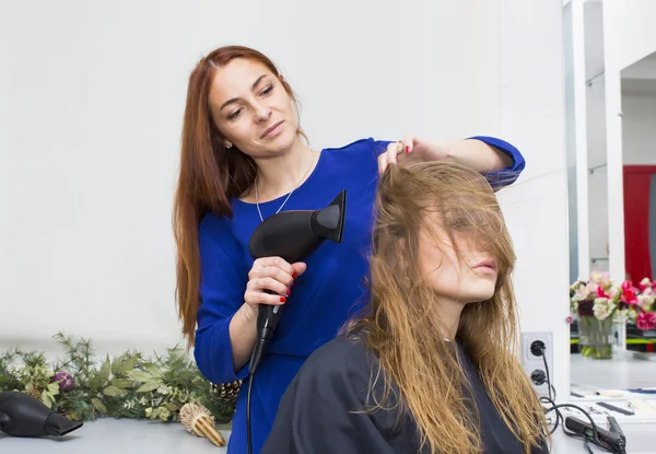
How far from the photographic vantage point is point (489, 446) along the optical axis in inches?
43.6

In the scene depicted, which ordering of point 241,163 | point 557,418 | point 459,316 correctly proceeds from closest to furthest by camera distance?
1. point 459,316
2. point 241,163
3. point 557,418

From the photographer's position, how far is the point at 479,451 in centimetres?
107

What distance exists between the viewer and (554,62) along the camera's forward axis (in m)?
2.21

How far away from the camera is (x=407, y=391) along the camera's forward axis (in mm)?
1043

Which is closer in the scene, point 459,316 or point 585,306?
point 459,316

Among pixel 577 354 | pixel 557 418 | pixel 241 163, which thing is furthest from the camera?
pixel 577 354

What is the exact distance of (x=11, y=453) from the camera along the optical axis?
180 centimetres

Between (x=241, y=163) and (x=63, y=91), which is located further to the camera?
(x=63, y=91)

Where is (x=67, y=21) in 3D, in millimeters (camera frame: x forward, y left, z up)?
(2229, 825, 650)

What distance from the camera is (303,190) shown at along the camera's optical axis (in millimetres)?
1430

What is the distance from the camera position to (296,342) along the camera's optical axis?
1.36 metres

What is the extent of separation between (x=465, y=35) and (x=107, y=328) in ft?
4.74

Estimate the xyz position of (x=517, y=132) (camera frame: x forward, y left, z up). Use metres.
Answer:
(2.19, -0.59, 0.29)

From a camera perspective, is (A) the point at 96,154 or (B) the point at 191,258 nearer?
(B) the point at 191,258

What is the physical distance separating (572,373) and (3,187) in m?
1.91

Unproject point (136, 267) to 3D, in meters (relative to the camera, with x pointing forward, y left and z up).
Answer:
(2.20, 0.60, -0.13)

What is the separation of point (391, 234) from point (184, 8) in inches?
55.1

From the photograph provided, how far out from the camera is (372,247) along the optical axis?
126 centimetres

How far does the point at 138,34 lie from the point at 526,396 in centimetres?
164

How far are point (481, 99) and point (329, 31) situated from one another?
525mm

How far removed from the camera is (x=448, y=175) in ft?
3.87

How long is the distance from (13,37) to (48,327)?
92 centimetres
